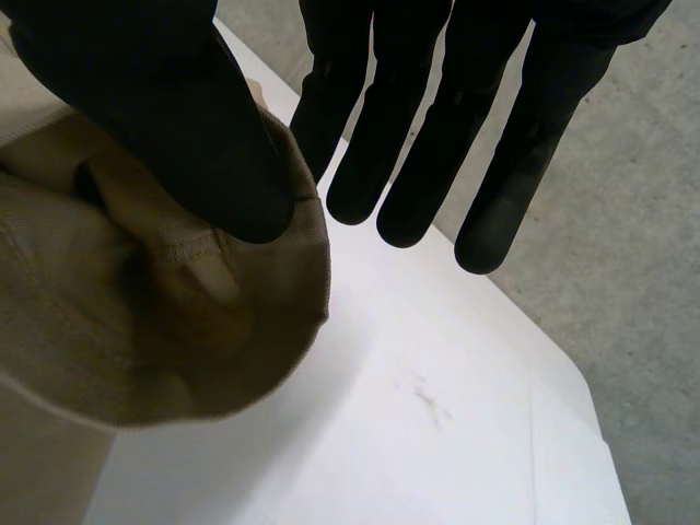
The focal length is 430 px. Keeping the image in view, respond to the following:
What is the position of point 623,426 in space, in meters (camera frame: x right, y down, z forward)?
(0.459, 0.276, 0.705)

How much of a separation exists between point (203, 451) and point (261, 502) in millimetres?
33

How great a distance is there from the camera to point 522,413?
414 millimetres

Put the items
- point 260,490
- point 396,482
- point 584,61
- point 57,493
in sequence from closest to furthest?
point 584,61 < point 57,493 < point 260,490 < point 396,482

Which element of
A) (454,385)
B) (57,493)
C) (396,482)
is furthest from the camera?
(454,385)

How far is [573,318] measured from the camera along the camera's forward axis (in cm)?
67.6

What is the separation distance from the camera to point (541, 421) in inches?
17.07

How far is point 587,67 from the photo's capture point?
0.10 metres

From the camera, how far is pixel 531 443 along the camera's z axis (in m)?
0.39

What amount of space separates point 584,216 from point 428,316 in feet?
1.15

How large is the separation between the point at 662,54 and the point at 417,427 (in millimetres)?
553

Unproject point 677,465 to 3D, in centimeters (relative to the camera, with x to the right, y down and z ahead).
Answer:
(54.0, 33.7, 69.6)

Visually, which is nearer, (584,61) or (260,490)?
(584,61)

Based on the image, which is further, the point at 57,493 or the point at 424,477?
the point at 424,477

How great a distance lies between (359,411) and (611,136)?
534 mm

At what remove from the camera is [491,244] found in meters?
0.12

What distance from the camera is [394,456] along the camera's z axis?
258 millimetres

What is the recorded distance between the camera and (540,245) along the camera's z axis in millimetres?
656

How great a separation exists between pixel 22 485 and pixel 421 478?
203mm

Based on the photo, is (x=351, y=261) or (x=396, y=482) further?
(x=351, y=261)

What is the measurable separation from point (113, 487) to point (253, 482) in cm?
5.8

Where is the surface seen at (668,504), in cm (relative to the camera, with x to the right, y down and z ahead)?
(54.8, 41.8, 72.6)

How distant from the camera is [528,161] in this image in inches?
4.77
